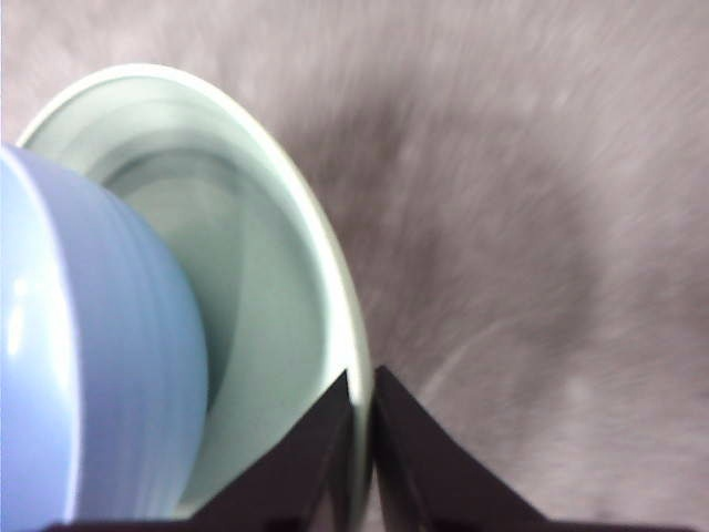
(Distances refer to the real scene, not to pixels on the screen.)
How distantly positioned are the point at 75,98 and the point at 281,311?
0.096 meters

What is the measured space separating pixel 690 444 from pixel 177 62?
36.0 centimetres

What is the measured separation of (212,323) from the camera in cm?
15.6

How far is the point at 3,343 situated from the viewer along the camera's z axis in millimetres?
167

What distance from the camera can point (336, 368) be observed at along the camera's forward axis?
0.131 meters

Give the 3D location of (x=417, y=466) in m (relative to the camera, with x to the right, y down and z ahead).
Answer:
(0.008, 0.032, 0.078)

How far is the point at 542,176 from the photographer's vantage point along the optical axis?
20.7cm

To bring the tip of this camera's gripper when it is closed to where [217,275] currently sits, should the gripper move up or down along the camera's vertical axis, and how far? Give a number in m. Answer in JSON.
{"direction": "up", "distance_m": 0.026}

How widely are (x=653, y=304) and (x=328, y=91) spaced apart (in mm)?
191

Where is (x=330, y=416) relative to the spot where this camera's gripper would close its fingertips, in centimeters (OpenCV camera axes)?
(-0.7, -0.1, -2.8)

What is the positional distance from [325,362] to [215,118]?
0.077 meters

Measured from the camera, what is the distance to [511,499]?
70mm

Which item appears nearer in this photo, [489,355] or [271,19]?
[489,355]

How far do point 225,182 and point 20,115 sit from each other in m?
0.402

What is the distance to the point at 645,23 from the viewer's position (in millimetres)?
204

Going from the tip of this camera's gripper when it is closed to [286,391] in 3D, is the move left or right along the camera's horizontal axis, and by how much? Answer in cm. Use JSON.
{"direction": "left", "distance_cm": 2.2}

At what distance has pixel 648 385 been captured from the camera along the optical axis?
17.2 cm

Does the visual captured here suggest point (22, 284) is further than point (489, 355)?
No

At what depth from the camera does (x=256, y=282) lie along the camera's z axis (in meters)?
0.149

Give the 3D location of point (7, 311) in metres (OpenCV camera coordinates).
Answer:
(-0.119, 0.016, 0.168)

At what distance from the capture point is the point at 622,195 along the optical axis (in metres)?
0.191

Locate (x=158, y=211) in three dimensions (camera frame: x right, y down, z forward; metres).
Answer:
(-0.069, -0.018, 0.169)

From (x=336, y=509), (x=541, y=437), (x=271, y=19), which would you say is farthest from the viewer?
(x=271, y=19)

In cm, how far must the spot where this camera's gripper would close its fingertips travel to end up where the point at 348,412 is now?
2.5

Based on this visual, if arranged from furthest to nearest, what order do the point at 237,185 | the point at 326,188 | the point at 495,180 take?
the point at 326,188
the point at 495,180
the point at 237,185

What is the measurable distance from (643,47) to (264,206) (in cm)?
16.8

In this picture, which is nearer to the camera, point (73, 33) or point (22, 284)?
point (22, 284)
